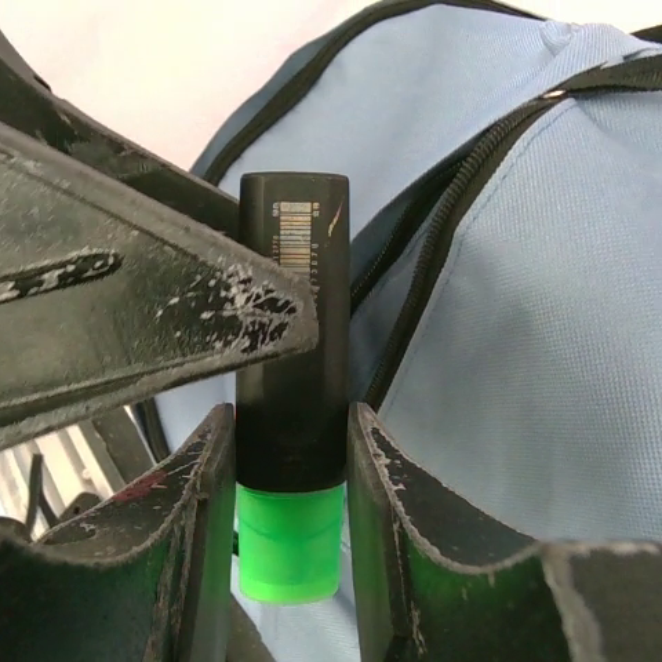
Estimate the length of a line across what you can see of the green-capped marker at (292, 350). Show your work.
Actual size ≈ 9.8 cm
Opposite edges: (289, 603), (295, 173)
Size in pixels = √((295 − 289)² + (603 − 173)²) = 430 px
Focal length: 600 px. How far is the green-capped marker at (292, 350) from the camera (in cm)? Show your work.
Depth = focal length × actual size / size in pixels = 600 × 9.8 / 430 = 13.7 cm
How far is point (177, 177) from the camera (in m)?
0.144
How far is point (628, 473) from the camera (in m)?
0.148
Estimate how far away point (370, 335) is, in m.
0.213
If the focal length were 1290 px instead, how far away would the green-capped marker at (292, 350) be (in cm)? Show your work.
Depth = focal length × actual size / size in pixels = 1290 × 9.8 / 430 = 29.4 cm
